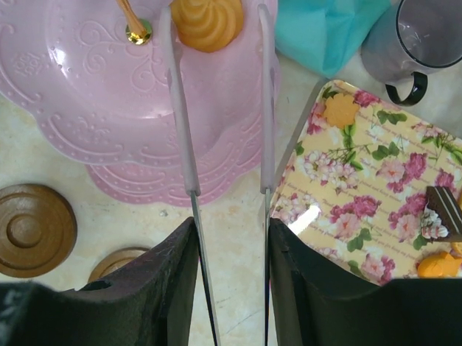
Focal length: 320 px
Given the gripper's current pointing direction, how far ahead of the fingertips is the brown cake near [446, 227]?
11.6 centimetres
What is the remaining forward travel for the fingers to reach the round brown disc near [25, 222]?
11.7 centimetres
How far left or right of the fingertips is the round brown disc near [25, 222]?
left: 24.7 centimetres
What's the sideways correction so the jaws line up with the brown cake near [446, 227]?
right: 24.5 centimetres
